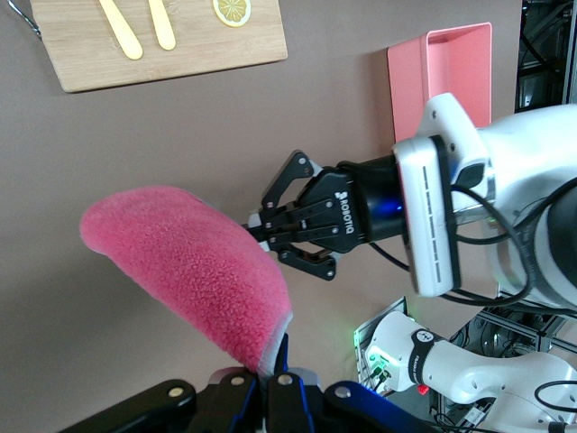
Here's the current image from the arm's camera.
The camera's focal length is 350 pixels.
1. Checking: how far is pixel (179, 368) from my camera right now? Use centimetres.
Around 58.4 centimetres.
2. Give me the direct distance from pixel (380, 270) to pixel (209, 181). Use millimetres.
I get 498 millimetres.
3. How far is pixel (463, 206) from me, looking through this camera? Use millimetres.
The camera is 285 millimetres from pixel (463, 206).
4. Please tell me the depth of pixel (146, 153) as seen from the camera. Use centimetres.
Pixel (146, 153) sits about 49.3 centimetres away.
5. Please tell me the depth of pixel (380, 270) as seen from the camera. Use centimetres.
85.9 centimetres.
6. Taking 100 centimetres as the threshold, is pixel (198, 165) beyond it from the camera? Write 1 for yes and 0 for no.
0
